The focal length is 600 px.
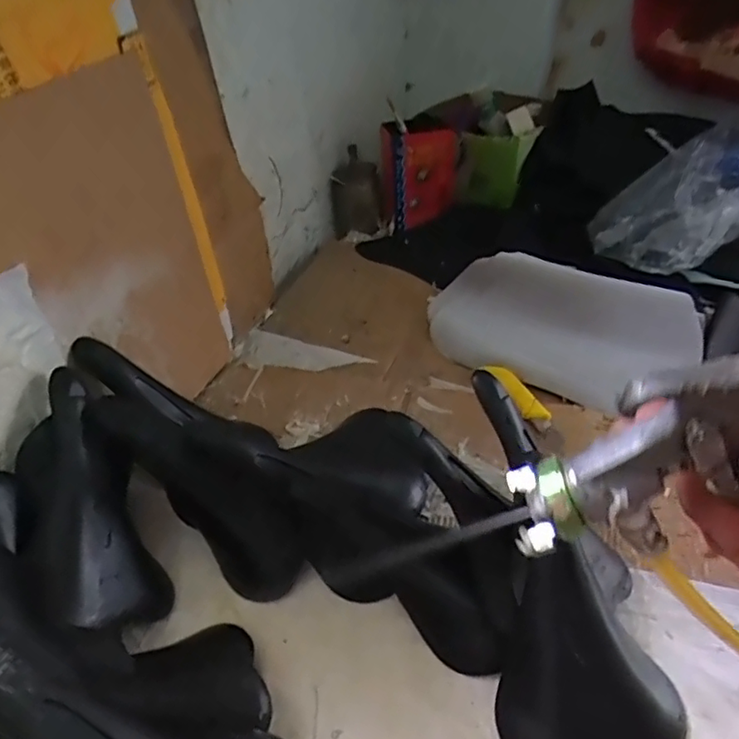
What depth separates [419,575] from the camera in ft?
1.809

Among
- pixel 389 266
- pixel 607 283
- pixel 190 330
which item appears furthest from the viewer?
pixel 389 266

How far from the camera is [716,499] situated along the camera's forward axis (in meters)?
0.227

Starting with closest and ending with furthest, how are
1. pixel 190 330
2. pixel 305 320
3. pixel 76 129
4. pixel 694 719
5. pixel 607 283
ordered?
pixel 694 719, pixel 76 129, pixel 190 330, pixel 607 283, pixel 305 320

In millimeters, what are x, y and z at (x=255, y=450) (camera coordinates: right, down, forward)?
(-109, 77, 571)

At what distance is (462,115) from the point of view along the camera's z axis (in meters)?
1.040

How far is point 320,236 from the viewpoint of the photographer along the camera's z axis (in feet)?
3.778

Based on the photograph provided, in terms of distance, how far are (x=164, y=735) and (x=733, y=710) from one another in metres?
0.463

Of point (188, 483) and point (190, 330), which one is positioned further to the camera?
point (190, 330)

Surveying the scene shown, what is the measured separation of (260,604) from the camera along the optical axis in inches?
23.82

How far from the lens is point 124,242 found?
65.7 centimetres

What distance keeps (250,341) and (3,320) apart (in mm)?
405

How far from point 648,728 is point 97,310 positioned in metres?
0.650

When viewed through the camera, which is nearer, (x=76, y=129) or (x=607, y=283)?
(x=76, y=129)

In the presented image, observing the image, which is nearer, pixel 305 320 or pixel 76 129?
pixel 76 129

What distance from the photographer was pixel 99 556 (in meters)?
0.550

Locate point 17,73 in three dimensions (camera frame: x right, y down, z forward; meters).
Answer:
(-0.302, -0.254, 0.515)

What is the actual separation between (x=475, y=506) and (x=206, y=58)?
60.8 cm

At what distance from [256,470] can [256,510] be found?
2.69 inches

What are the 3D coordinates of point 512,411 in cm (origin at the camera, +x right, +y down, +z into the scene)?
(13.4, 3.9, 56.2)

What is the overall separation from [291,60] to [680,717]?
4.563ft

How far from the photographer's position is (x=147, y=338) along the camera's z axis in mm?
709

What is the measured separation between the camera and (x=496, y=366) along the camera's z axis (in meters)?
0.807
